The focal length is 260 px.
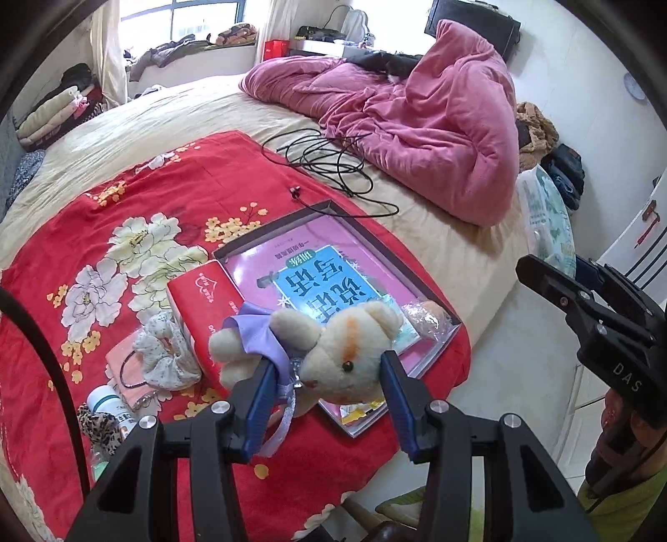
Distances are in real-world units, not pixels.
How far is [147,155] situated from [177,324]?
2.031 ft

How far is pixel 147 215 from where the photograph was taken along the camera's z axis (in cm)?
38.8

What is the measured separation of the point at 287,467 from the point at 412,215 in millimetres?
497

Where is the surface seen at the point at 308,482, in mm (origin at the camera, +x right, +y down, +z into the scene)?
(-25, 210, 224)

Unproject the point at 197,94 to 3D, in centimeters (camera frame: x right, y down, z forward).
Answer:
(-66.2, -98.1, 85.7)

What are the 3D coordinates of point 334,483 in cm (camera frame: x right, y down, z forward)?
(0.4, 22.3, 23.7)

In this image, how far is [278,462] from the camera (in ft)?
0.744

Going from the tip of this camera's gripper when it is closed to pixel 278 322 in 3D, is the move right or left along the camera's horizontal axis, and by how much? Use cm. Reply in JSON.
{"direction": "left", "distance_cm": 2.4}

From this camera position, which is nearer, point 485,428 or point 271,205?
point 485,428

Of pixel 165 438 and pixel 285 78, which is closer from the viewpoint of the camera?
pixel 165 438

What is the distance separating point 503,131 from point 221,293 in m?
0.546

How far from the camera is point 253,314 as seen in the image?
0.127 m

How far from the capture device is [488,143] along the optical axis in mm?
362

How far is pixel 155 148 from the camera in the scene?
21.09 inches

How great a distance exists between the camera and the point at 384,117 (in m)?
0.553

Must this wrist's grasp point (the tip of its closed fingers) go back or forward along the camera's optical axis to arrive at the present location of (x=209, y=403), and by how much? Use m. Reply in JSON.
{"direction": "forward", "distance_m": 0.125}

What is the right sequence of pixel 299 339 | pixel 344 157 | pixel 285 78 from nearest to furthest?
pixel 299 339, pixel 344 157, pixel 285 78

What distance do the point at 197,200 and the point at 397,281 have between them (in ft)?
1.308

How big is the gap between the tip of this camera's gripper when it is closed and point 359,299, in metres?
0.237

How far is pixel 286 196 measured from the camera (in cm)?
46.5

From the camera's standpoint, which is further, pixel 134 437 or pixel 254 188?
pixel 254 188

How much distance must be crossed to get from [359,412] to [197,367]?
18.3 centimetres

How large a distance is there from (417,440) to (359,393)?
0.164ft

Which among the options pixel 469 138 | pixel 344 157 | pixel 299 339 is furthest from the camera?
pixel 344 157

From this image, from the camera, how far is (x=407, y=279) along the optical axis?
0.382 metres

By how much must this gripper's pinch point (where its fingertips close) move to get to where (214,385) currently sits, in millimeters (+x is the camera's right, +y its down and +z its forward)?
(-106, 50, 75)

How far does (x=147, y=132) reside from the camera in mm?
597
